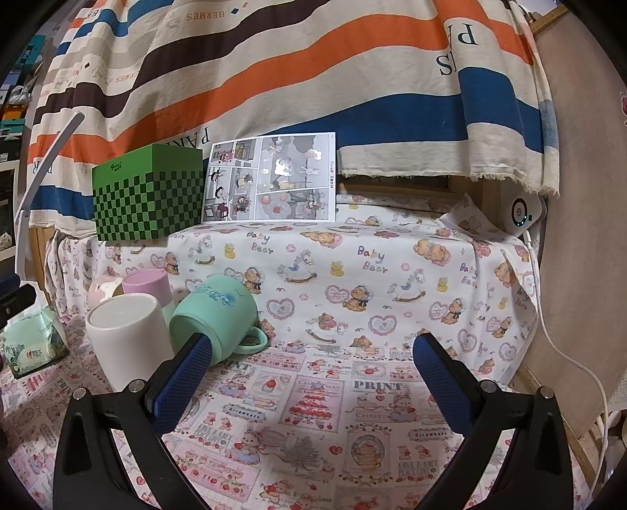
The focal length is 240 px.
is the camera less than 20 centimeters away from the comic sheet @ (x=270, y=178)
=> No
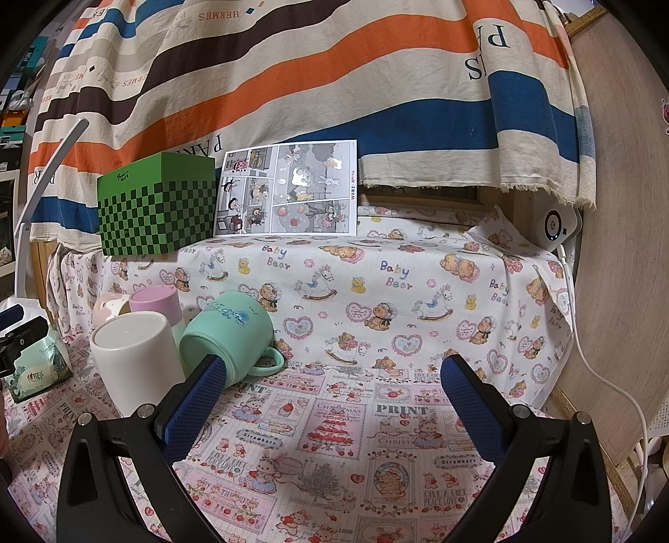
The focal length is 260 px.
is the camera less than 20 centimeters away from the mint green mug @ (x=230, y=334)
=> No
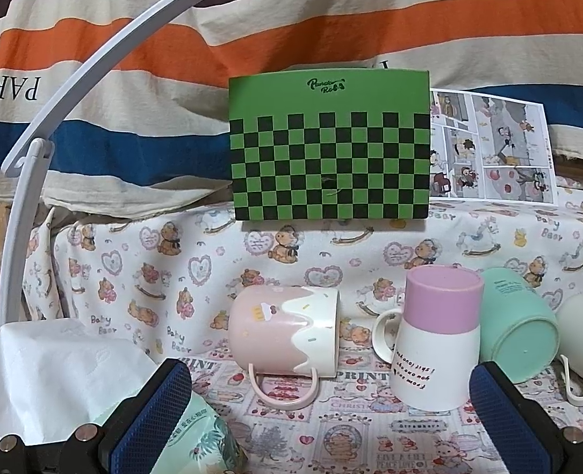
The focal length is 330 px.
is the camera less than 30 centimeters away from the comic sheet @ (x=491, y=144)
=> No
